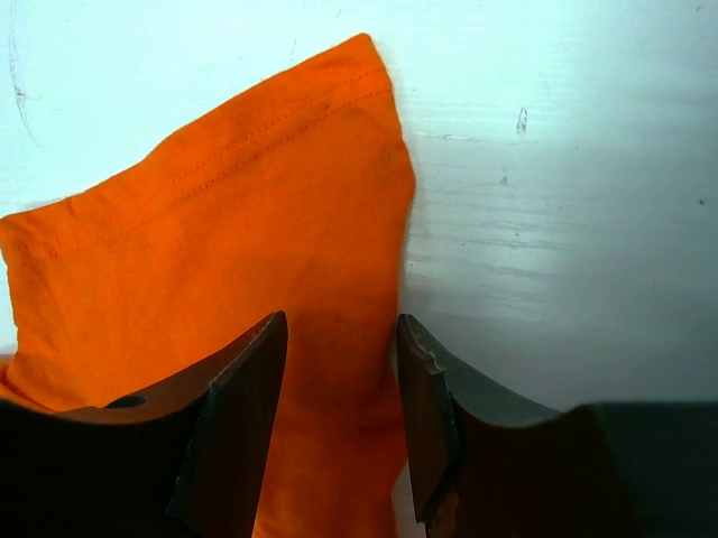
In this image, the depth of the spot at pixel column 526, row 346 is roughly 142 mm.
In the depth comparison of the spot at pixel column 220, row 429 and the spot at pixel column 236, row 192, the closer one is the spot at pixel column 220, row 429.
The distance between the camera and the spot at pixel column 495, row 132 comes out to 139 mm.
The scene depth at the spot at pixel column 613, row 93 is 132 mm.
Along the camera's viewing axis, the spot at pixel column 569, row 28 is 133 mm out.
